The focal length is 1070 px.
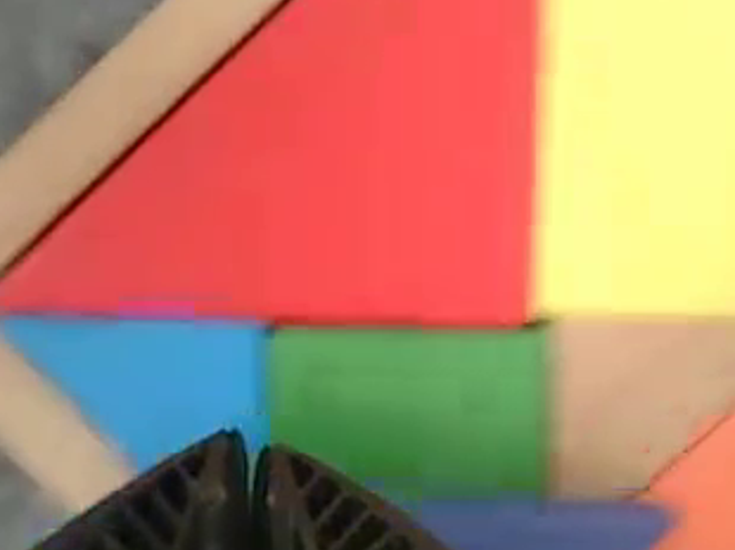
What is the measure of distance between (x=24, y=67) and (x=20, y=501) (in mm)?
58

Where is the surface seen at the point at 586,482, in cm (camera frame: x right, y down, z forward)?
(2.8, 2.7, 13.9)

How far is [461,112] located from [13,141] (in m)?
0.058

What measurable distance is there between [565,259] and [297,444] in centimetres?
4.1

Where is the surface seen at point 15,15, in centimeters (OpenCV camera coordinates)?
(-4.5, -3.3, 13.6)

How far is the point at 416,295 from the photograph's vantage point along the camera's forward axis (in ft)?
0.441

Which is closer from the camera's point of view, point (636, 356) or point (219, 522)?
point (219, 522)

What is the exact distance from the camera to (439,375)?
13.5 centimetres

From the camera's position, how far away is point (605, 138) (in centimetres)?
13.4

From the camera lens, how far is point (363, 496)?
0.115 metres

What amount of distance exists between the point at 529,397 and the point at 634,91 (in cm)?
4.0

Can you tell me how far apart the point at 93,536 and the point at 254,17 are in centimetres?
6.4

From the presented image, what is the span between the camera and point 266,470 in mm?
124

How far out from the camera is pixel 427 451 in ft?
0.447

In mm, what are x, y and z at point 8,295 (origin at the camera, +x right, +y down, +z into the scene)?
(-44, 2, 131)

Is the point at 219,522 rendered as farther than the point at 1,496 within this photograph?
No

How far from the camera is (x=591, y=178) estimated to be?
0.442 ft

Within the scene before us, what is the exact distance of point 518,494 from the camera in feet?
0.453

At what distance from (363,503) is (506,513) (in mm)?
28

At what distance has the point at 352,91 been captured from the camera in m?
0.131
